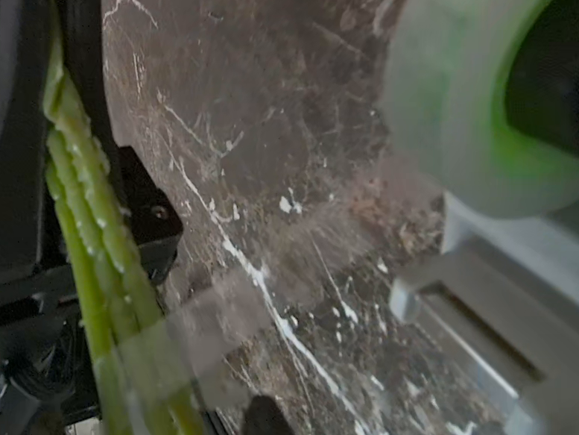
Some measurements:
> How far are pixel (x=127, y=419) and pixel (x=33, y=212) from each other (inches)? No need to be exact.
2 inches
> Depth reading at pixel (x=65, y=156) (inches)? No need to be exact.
4 inches
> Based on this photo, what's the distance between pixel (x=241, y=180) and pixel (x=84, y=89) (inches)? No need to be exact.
8 inches
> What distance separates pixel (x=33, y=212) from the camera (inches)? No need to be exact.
4 inches
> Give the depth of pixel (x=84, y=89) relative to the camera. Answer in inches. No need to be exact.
4 inches
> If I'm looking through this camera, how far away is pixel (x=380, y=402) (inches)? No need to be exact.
9 inches
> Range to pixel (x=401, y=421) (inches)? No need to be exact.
9 inches
